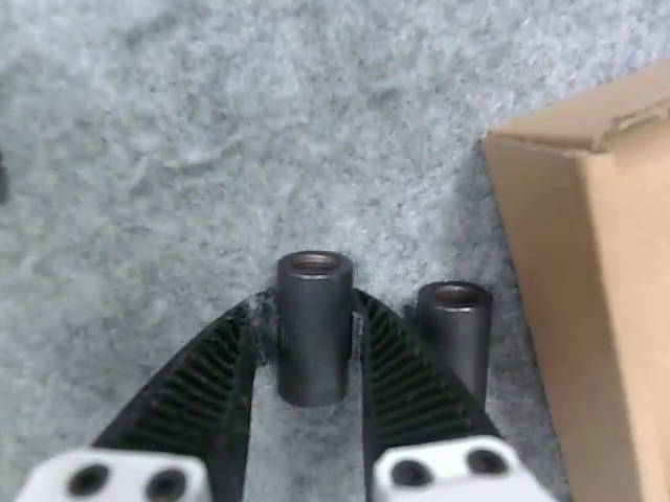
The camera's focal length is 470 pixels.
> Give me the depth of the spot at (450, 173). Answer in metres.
0.120 metres
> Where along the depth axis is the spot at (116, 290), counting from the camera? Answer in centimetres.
11.5 centimetres
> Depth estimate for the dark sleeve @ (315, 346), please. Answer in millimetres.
116 millimetres
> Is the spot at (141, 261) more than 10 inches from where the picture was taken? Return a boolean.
false
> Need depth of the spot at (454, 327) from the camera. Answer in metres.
0.120 metres
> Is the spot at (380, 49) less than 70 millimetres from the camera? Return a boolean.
false
